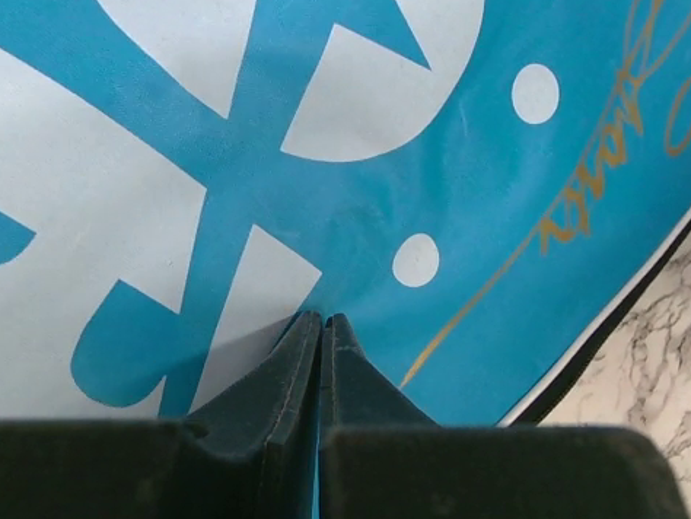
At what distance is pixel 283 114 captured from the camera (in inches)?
5.44

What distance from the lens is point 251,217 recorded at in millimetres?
139

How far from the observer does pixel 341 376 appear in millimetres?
99

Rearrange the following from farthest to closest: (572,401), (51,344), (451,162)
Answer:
(572,401)
(451,162)
(51,344)

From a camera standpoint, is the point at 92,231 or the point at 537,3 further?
the point at 537,3

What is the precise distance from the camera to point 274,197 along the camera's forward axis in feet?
0.462

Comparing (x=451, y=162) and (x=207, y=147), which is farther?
(x=451, y=162)

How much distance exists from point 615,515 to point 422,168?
0.444 ft

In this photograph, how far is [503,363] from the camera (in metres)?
0.187

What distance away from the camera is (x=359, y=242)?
0.155 meters

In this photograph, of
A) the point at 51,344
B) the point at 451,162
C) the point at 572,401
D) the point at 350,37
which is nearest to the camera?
the point at 51,344

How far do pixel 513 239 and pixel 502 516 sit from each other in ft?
0.513

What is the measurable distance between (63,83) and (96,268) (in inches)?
1.53

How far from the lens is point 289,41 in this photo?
0.445ft

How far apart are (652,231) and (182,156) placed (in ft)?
0.568

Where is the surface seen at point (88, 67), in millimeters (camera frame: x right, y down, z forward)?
(-53, -40, 116)

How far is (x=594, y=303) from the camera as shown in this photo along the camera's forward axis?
0.668 feet

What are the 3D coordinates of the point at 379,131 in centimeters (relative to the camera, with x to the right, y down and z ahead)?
(0.9, -3.4, 15.2)

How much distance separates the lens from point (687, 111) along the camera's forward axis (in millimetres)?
213

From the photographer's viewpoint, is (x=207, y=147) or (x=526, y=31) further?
(x=526, y=31)

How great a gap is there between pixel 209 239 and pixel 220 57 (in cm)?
4.2

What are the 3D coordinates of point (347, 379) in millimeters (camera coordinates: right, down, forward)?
(0, 20, 98)

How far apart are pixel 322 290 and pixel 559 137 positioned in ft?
0.306
